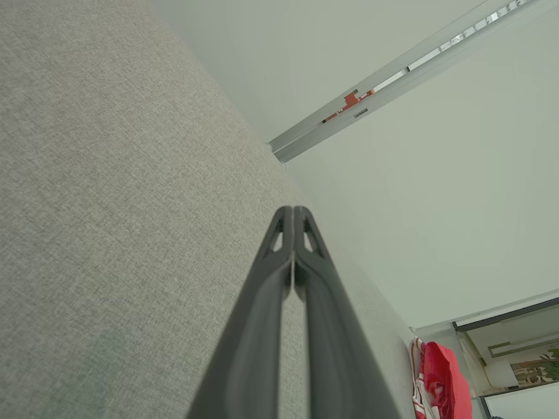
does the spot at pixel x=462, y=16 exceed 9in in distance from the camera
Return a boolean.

true

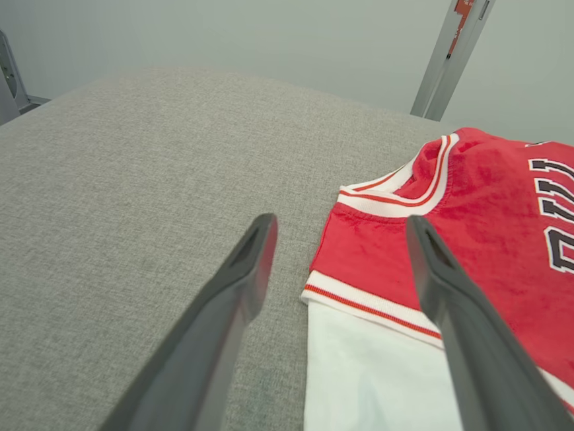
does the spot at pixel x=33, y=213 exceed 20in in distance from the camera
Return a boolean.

false

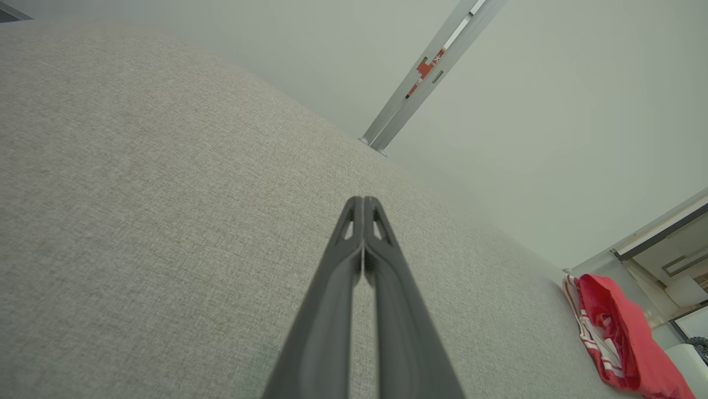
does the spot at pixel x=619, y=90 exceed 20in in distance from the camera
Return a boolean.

true

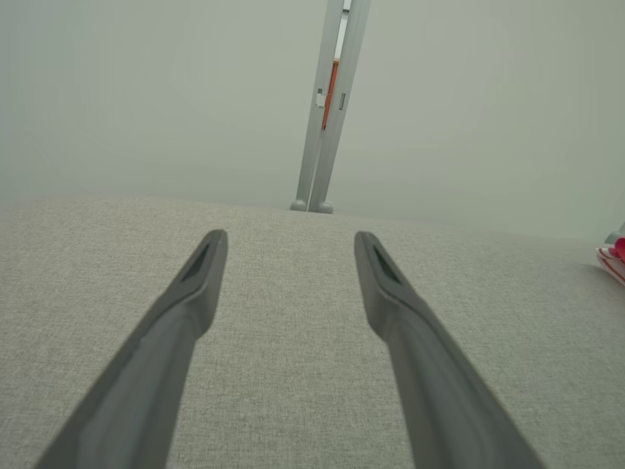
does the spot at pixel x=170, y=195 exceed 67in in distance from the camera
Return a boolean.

false

